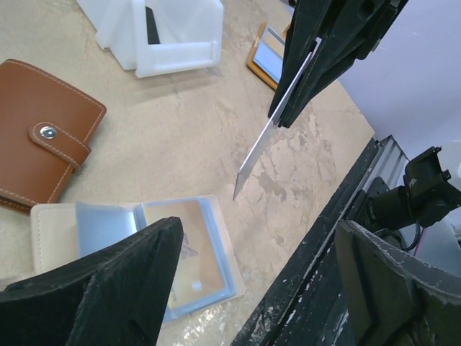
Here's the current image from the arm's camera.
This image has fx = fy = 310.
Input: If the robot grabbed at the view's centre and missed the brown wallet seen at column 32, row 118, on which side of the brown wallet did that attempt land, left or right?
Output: right
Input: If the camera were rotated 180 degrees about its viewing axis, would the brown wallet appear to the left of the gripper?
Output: no
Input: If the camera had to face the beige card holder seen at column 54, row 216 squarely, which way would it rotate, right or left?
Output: left
